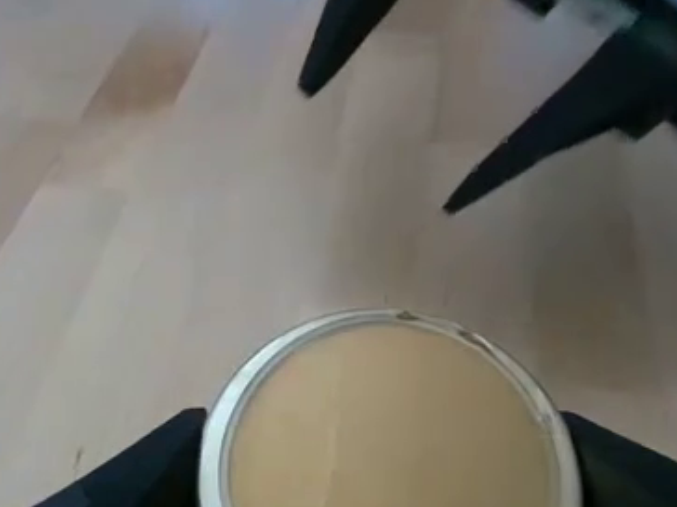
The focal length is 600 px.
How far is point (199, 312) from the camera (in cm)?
25.1
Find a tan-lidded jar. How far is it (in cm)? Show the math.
Position in the image: (393, 483)
Endpoints: (199, 486), (579, 486)
Size in the image = 579 - 199 = 380 px
Physical size: about 5.5 cm
Depth = focal length * physical size / size in the image = 600 * 5.5 / 380 = 8.7 cm
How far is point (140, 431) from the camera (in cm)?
22.2
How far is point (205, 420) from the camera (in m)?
0.10
